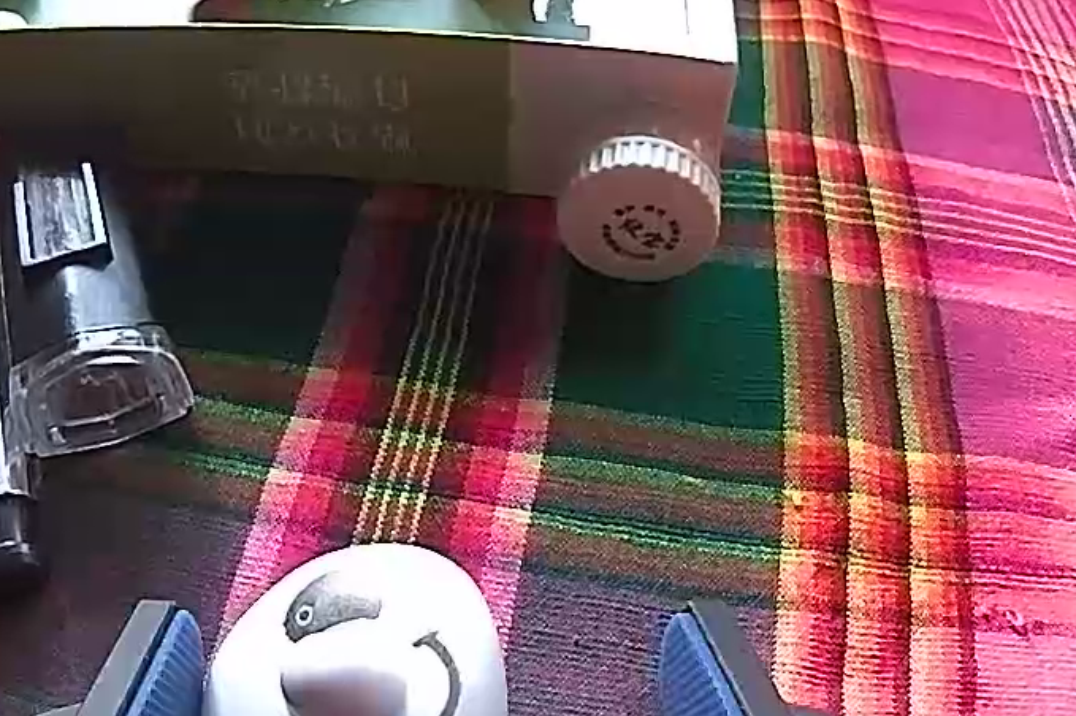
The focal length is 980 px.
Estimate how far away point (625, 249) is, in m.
0.159
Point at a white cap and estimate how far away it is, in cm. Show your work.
Location: (636, 209)
Endpoints: (557, 206), (720, 206)
Size in the image = 720 - 557 = 163 px
Physical size ≈ 2.6 cm
Depth = focal length · physical size / size in the image = 980 · 2.6 / 163 = 15.6 cm
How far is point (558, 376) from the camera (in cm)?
15.4
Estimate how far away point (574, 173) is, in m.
0.153
